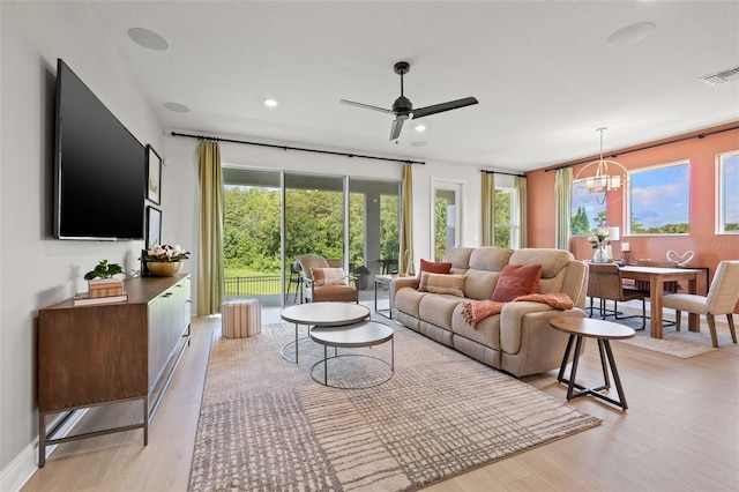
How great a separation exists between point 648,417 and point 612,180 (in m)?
3.85

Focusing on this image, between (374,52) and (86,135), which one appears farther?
(374,52)

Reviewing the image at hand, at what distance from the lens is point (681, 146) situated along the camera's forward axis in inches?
196

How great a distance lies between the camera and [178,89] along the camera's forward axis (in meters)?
3.55

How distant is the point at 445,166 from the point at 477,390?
5209 mm

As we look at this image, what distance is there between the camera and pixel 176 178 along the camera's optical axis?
4.74 meters

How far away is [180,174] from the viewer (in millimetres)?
4770

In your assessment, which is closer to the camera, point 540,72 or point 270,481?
point 270,481

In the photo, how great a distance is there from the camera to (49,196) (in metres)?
1.79

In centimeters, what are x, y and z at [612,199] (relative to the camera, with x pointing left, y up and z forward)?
(-428, 82, 592)

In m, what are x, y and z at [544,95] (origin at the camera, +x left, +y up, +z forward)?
(-1.93, 1.66, 3.71)

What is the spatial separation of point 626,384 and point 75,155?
13.3 feet

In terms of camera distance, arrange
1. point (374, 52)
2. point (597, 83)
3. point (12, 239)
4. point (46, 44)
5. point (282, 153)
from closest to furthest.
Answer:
point (12, 239)
point (46, 44)
point (374, 52)
point (597, 83)
point (282, 153)

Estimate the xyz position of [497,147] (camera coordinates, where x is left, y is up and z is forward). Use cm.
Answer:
(-219, 169, 577)

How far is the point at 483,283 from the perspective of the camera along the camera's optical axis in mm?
3830

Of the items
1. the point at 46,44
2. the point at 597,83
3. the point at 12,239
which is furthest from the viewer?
the point at 597,83

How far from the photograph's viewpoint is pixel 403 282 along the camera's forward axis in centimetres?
443

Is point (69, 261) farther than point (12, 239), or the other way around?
point (69, 261)

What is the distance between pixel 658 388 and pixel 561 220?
15.7ft

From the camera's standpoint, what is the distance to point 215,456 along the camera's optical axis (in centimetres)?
171

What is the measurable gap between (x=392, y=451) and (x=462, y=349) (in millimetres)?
1601

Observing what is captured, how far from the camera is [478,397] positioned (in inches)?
92.6

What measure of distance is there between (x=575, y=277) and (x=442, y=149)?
11.8ft
